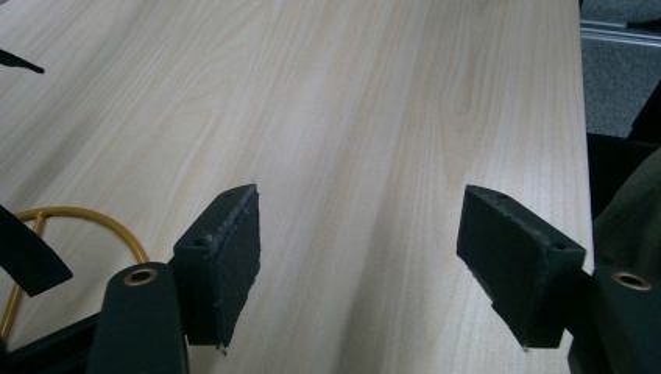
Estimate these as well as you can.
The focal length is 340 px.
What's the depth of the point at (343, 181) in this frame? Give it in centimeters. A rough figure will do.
around 19 cm
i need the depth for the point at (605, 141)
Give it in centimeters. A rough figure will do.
around 40 cm
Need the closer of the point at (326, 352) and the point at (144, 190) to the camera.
the point at (326, 352)
